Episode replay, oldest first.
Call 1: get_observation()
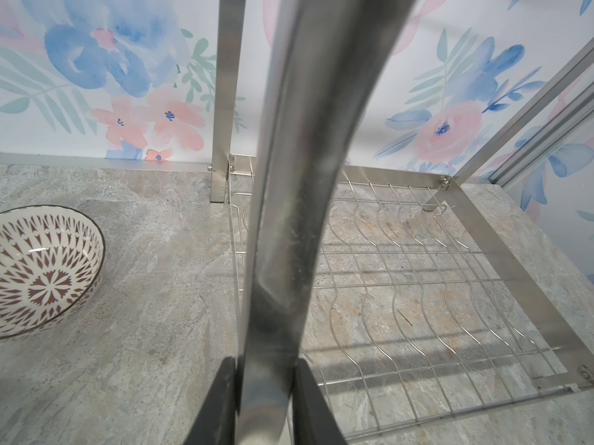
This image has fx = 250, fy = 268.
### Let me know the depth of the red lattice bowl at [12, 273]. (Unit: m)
0.198 m

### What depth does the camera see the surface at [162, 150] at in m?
0.372 m

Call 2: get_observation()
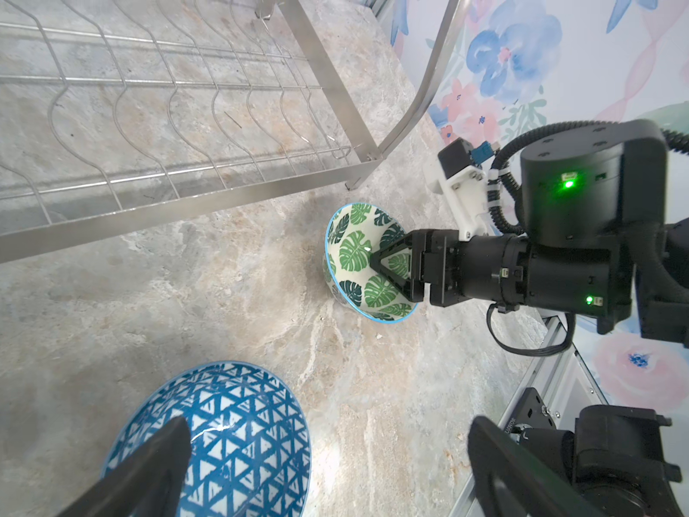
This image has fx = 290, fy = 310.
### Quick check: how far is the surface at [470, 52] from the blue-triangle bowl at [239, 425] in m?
0.684 m

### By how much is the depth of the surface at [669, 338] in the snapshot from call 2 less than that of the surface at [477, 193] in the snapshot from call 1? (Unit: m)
0.393 m

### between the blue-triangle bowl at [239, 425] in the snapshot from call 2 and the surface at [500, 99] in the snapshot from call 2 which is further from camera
the surface at [500, 99] in the snapshot from call 2

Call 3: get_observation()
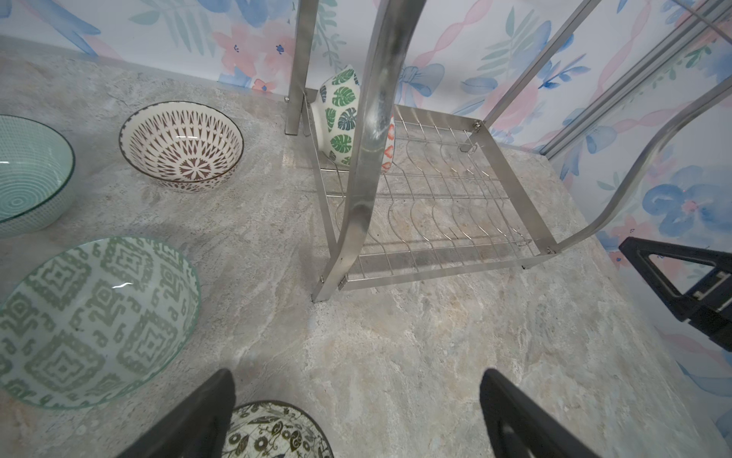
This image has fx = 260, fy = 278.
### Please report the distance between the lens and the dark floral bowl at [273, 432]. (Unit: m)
0.222 m

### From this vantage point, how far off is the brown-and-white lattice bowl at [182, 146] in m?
0.319 m

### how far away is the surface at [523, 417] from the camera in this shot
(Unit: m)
0.072 m

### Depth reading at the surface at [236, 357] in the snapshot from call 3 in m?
0.253 m

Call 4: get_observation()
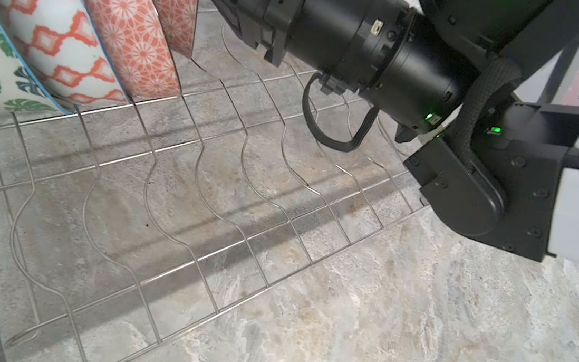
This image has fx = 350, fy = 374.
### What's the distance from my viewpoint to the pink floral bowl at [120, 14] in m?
0.203 m

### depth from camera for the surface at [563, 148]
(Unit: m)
0.175 m

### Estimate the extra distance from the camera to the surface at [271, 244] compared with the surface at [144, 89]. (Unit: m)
0.063 m

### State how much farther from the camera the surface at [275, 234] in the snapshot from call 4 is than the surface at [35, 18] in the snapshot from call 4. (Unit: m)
0.126 m

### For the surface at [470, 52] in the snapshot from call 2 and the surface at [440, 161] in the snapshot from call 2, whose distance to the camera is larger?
the surface at [470, 52] in the snapshot from call 2

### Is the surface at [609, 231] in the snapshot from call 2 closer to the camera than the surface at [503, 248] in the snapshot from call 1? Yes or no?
yes

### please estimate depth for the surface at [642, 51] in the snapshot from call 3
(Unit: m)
0.545 m

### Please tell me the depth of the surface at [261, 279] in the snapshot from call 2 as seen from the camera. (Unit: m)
0.278 m

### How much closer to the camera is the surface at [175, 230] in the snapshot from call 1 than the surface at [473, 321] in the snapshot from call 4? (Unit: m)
0.048 m

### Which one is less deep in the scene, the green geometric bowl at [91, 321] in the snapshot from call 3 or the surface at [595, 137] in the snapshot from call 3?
the green geometric bowl at [91, 321] in the snapshot from call 3

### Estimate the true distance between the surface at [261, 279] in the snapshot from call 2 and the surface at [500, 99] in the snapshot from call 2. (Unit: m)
0.557 m

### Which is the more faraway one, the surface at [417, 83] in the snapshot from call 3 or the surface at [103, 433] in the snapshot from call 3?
the surface at [417, 83] in the snapshot from call 3

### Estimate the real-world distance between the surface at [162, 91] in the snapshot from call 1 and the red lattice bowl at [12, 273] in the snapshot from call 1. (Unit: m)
0.251 m

